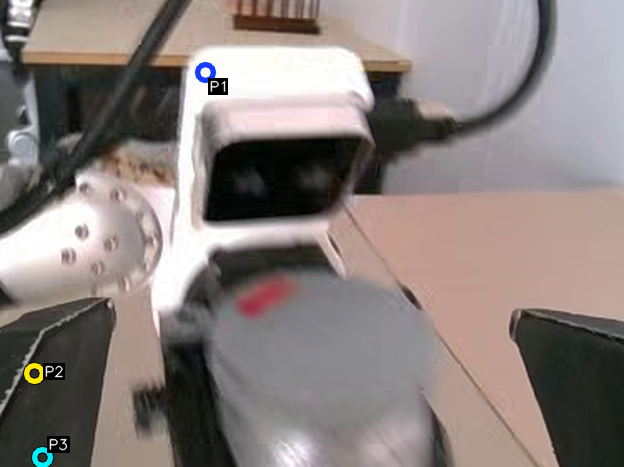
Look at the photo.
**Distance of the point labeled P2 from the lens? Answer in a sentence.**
The point labeled P2 sits about 70 millimetres away.

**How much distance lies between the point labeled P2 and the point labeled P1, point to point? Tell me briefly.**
Approximately 109 millimetres.

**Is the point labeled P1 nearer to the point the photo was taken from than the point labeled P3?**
nope

